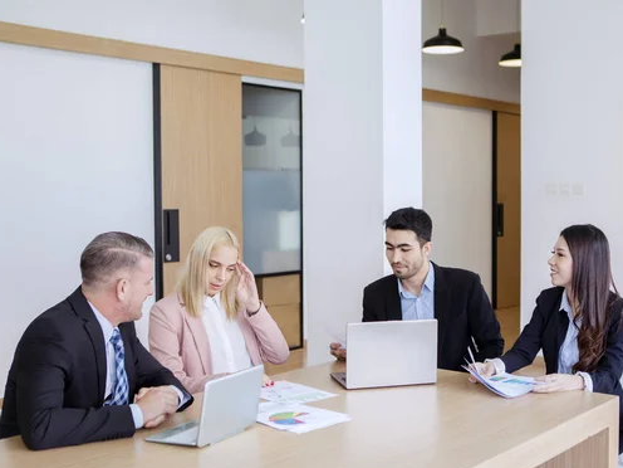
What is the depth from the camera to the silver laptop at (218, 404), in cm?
254.5
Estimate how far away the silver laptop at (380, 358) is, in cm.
320.3
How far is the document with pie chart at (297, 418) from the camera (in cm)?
281.1
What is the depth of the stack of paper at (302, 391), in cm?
315.6
